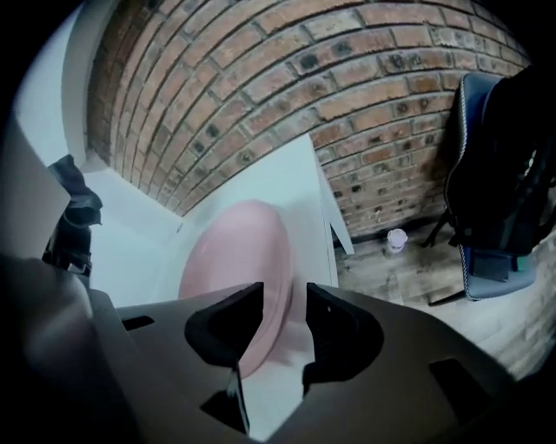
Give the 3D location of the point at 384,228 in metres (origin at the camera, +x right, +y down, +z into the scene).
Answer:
(0.559, 0.040, 0.610)

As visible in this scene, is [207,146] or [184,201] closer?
[207,146]

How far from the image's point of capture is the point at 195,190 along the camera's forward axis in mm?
488

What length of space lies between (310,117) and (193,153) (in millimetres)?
364

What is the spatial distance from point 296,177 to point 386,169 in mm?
330

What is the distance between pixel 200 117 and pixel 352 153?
16.79 inches

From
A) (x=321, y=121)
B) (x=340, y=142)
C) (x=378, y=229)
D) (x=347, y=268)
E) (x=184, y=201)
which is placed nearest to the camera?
(x=321, y=121)

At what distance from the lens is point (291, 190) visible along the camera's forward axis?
0.235 meters

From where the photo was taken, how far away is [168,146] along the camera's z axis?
32.2 cm

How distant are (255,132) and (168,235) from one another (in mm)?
717

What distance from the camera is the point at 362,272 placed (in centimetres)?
68.3

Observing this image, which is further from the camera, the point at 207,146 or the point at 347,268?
the point at 347,268

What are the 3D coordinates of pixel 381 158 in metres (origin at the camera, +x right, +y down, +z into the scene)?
(0.297, -0.187, 0.313)

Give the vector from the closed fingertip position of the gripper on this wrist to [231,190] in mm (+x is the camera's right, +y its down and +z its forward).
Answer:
(-148, -149, 281)

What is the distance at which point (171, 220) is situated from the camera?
62.9 cm

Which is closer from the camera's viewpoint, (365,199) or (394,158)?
(394,158)

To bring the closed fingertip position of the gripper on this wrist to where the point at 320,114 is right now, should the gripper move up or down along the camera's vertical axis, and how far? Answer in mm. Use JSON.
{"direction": "up", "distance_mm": 304}

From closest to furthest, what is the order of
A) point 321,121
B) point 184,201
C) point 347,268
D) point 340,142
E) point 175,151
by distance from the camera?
point 321,121
point 340,142
point 175,151
point 184,201
point 347,268

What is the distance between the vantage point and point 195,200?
0.541 meters

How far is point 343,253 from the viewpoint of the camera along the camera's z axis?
79.0 centimetres

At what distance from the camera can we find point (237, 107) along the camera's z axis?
0.816ft

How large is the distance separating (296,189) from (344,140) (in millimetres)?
220

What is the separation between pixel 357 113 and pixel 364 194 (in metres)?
0.290

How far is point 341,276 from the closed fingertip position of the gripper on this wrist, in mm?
791

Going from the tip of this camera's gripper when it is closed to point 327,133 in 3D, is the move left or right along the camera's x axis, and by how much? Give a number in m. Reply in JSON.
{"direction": "right", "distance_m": 0.124}

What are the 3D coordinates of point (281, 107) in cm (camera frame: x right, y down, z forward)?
(-0.1, -26.2, 24.9)

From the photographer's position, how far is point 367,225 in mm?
599
